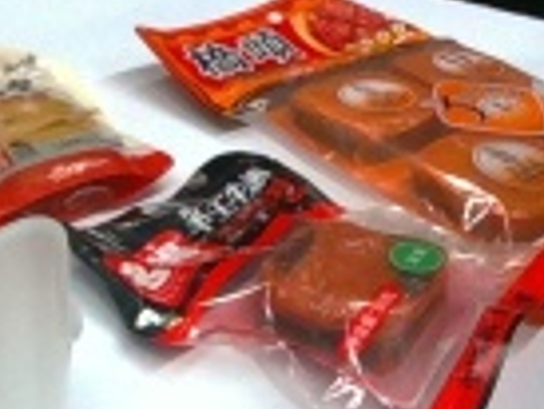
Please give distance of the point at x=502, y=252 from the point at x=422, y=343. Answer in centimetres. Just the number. 7.0
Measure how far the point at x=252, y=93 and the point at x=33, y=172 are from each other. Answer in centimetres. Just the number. 12.9
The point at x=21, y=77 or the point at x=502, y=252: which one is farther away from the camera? point at x=21, y=77
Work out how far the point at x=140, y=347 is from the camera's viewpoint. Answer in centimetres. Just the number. 27.5
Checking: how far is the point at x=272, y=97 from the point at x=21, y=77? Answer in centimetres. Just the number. 12.7
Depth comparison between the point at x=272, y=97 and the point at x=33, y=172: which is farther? point at x=272, y=97
